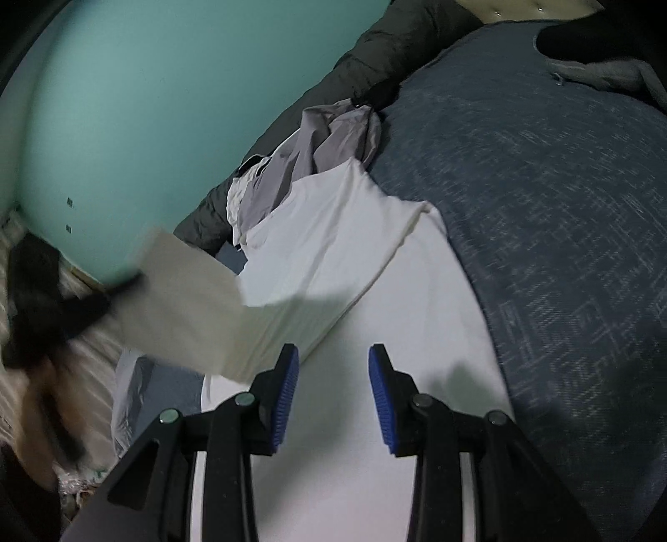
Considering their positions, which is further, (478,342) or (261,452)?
(478,342)

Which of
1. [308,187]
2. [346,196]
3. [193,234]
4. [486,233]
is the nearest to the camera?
[486,233]

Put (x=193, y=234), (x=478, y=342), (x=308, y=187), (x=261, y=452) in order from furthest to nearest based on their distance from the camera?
(x=193, y=234), (x=308, y=187), (x=478, y=342), (x=261, y=452)

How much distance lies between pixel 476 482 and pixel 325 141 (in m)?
0.51

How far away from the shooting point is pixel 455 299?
0.18 m

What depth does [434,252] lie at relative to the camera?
0.22 meters

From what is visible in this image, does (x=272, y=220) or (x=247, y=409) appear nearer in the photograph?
(x=247, y=409)

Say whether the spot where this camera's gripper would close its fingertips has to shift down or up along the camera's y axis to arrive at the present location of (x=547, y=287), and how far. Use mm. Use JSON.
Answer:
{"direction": "up", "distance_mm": 35}

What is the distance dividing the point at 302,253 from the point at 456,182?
0.781 feet

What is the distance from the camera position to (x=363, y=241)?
0.30 metres

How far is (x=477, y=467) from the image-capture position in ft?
0.17

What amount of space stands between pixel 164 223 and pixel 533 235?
1635mm

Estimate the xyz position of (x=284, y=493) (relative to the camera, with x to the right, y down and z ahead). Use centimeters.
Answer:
(-4.7, 20.2, 18.3)

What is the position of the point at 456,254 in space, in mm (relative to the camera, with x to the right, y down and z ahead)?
(106, -26, 199)

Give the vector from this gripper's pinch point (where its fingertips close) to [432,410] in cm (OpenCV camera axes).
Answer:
(3.0, 0.3, -6.0)

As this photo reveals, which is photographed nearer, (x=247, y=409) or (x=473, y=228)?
(x=247, y=409)

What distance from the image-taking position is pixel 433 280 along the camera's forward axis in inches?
8.02

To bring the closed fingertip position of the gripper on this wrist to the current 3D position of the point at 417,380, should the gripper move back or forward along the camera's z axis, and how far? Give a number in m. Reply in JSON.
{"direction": "forward", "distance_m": 0.039}

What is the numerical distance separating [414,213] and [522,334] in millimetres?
170

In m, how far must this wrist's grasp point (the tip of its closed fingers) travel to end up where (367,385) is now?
0.09

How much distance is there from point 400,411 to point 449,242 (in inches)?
7.02

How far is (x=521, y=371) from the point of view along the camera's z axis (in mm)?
113

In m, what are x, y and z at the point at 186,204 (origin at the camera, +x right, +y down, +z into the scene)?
(-0.808, -0.446, 1.196)

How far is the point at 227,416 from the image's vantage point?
0.216 ft

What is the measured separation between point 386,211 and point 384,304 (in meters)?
0.12

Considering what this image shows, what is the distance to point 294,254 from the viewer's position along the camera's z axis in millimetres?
401

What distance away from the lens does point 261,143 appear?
2.796 ft
